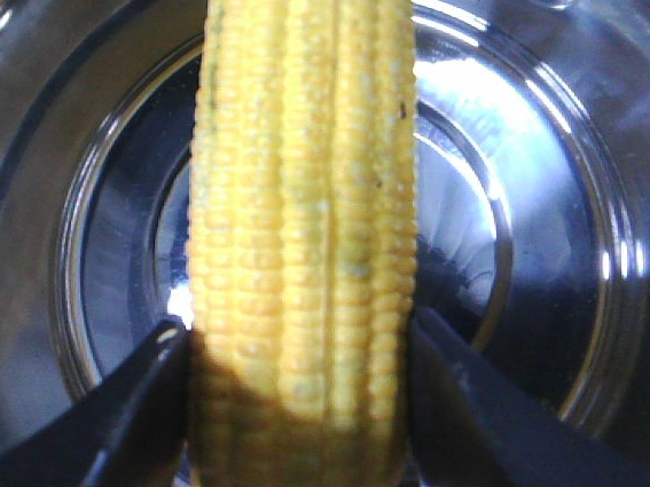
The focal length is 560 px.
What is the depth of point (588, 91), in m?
0.169
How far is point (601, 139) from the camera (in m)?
0.172
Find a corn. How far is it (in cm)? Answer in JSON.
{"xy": [303, 246], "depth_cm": 10.0}
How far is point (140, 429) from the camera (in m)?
0.085
